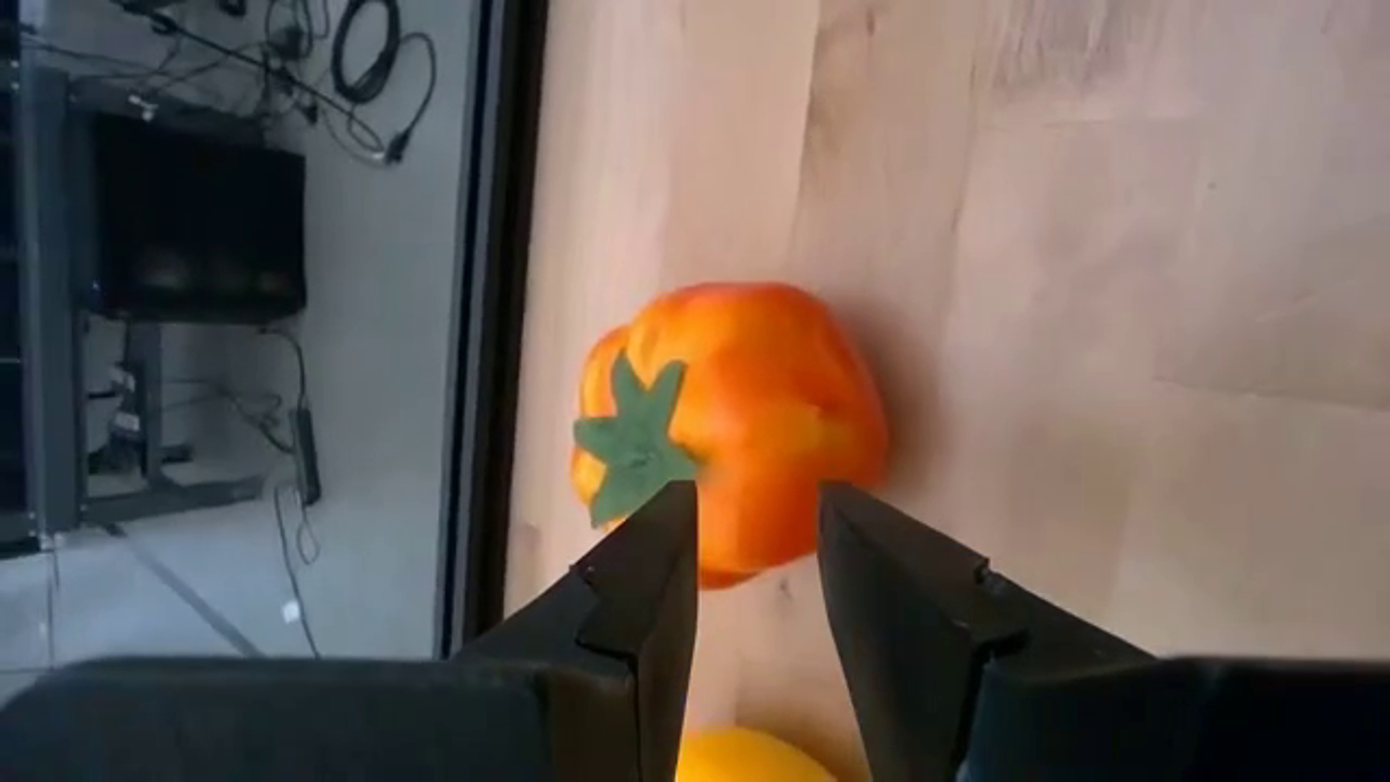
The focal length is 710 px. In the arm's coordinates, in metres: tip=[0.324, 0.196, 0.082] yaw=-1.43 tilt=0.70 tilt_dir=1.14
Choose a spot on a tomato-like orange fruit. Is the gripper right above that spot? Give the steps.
Tomato-like orange fruit: pixel (774, 422)
Where the gripper would land: (942, 471)
Gap right in the picture ≈ -0.017 m
Gap up in the picture ≈ 0.015 m
Picture right, in the arm's axes = (cos(yaw), sin(yaw)) = (cos(-1.43), sin(-1.43)) = (0.140, -0.990)
Picture up, in the arm's axes = (-sin(yaw), cos(yaw)) = (0.990, 0.140)
Move = gap right × picture right + gap up × picture up = -0.017 × (0.140, -0.990) + 0.015 × (0.990, 0.140) = (0.012, 0.019) m
Target = tip + move = (0.324, 0.196) + (0.012, 0.019) = (0.336, 0.215) m
Distance to move = √(0.012² + 0.019²) = 0.022 m
Lined up (within 0.02 m)? 0.022 ≥ 0.02, so no
